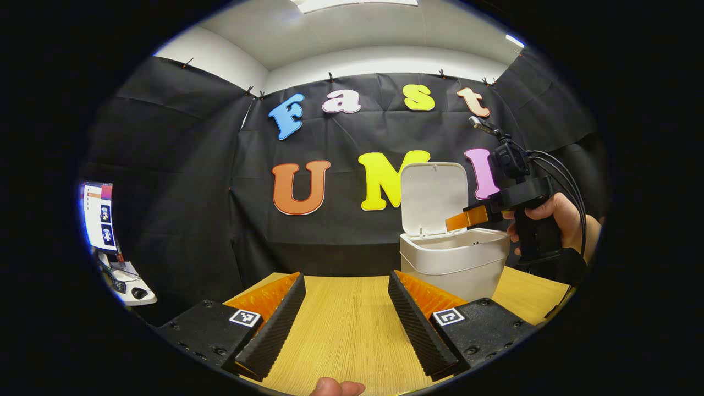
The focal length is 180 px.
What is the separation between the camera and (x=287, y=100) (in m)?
0.875

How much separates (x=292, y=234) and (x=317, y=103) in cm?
83.2

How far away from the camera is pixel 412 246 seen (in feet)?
0.928

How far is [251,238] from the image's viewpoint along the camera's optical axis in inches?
30.21

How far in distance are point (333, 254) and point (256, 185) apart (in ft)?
1.764

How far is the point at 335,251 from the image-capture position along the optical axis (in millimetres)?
729

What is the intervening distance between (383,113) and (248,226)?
37.97 inches

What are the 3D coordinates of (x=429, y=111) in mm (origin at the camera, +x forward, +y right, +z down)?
(804, 454, -576)

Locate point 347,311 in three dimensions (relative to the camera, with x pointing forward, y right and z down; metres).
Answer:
(0.429, -0.005, 0.373)

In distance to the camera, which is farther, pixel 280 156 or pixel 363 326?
pixel 280 156

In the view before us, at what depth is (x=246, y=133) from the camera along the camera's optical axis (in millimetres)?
832

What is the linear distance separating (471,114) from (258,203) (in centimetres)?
133.4

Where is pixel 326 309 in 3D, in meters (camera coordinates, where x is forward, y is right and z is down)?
(0.435, -0.068, 0.375)

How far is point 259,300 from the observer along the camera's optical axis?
0.088 meters

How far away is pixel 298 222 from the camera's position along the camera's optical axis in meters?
0.768

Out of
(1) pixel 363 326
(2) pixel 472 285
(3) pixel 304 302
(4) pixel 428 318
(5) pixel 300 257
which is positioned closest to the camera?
(4) pixel 428 318

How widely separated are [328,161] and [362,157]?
163mm

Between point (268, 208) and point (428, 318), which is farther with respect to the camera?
point (268, 208)

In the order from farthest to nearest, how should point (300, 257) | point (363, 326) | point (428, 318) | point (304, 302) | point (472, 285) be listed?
point (300, 257) → point (304, 302) → point (363, 326) → point (472, 285) → point (428, 318)

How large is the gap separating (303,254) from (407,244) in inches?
21.90

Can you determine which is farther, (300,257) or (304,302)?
(300,257)

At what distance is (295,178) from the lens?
0.813 meters

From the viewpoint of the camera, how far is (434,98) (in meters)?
0.811
